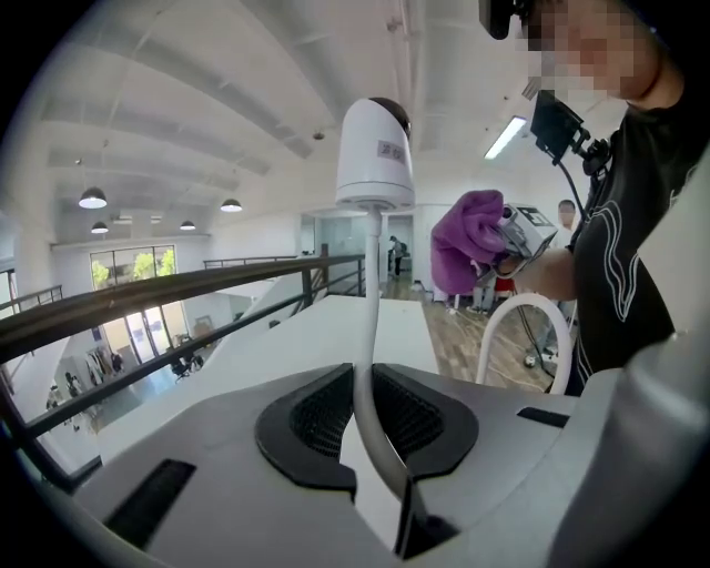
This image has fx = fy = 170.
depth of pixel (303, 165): 4.26 meters
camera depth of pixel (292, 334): 0.62 meters
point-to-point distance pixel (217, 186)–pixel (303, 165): 3.05 meters
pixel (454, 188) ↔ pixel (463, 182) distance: 0.28 meters
